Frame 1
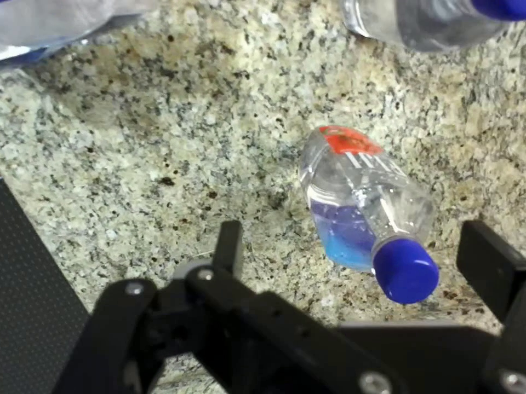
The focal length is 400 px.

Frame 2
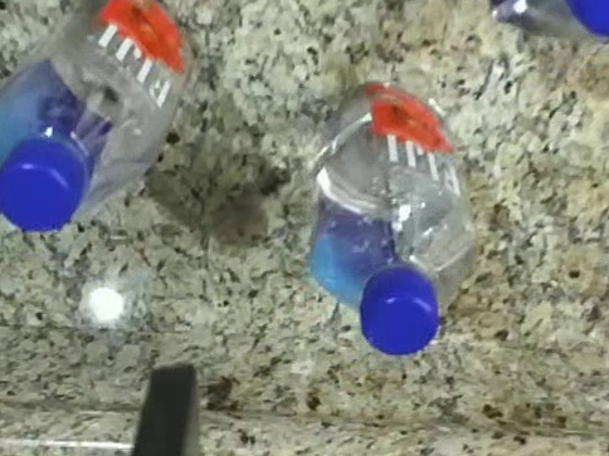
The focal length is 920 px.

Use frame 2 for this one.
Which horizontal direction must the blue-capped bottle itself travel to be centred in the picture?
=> right
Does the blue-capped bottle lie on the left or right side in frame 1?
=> right
